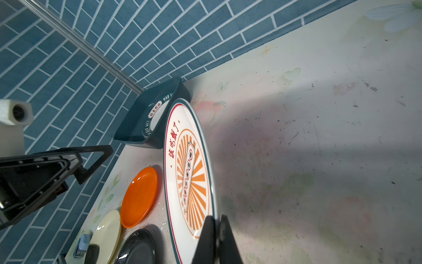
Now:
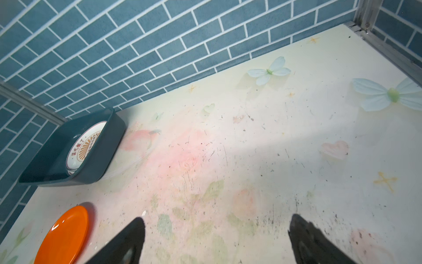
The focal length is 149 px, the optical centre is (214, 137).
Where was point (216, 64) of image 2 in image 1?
[306, 11]
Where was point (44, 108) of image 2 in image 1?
[129, 79]
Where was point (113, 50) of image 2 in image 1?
[182, 11]
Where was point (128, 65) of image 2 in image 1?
[195, 27]
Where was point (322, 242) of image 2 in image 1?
on the gripper
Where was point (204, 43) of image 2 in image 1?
out of view
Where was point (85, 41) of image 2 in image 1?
[158, 4]
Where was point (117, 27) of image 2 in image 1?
out of view
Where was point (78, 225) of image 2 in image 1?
[150, 183]
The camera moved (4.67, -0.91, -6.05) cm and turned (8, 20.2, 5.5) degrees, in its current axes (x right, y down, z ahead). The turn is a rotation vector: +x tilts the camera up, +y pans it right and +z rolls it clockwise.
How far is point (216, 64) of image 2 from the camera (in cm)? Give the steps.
Match in image 1: (306, 11)
Lens distortion: small, but non-square pixels can throw off triangulation
Depth ≈ 52.0 cm
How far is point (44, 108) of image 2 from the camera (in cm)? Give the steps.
Match in image 1: (129, 79)
Lens distortion: small
Corrected for the turn = (129, 79) rotated by (-8, -20.2, -5.5) degrees = (38, 100)
Parallax in y = 100 - 108 = -8 px, too small to triangulate
Depth ≈ 66.5 cm
